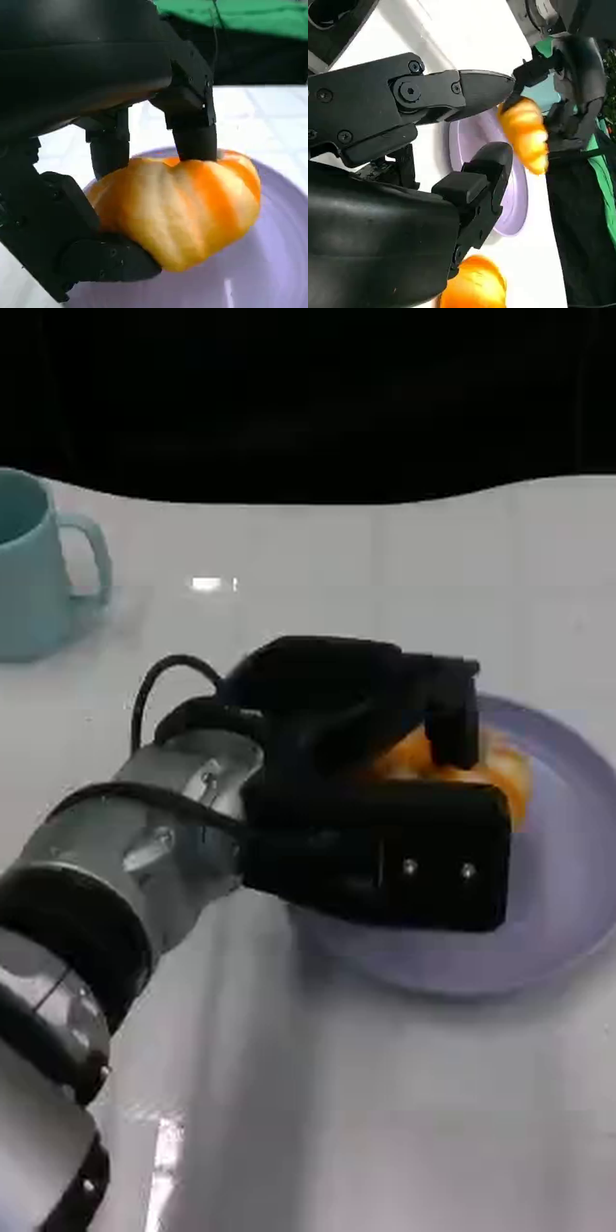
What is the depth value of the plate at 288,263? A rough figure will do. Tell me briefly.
Its depth is about 0.18 m.
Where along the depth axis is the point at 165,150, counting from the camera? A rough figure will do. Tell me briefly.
That's 0.26 m.
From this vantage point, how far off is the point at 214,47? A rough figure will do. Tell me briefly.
It's roughly 0.62 m from the lens.
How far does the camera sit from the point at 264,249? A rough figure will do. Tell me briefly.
0.19 m from the camera.
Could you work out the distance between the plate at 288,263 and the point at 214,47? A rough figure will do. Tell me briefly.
The distance is about 0.56 m.
